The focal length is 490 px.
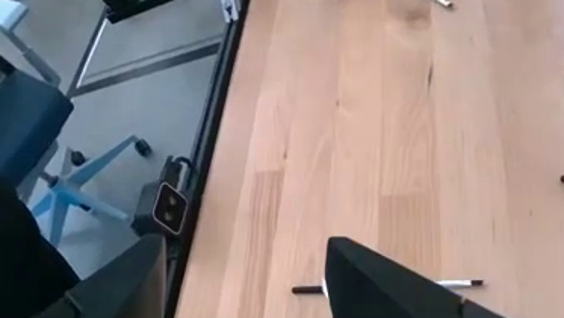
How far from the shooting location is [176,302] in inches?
18.26

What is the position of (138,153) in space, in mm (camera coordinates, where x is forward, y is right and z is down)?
(1985, -600, -23)

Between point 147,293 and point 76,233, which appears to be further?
point 76,233

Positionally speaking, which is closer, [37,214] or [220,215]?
[220,215]

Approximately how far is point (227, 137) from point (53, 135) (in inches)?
46.18

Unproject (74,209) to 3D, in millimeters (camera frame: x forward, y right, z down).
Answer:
(1984, -884, 215)

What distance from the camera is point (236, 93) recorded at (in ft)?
1.97

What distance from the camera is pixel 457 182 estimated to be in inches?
16.40

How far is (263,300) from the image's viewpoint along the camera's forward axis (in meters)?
0.43

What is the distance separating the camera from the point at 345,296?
97 millimetres

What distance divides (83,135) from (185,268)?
198.7 centimetres

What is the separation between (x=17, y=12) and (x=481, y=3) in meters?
1.30

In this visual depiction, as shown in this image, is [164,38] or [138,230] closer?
[138,230]

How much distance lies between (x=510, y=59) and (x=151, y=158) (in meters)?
1.64

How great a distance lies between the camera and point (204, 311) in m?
0.44

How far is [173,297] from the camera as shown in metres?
0.47

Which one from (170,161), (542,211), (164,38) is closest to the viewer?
(542,211)

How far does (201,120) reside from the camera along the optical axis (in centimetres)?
59.5

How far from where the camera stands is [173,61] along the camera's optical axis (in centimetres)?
227.4

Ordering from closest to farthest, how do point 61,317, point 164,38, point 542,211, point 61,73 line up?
point 61,317 < point 542,211 < point 164,38 < point 61,73

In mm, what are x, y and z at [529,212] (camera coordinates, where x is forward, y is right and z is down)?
(380, 175, 39)

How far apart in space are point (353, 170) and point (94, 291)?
0.40 metres

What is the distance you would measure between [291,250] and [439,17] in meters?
0.28
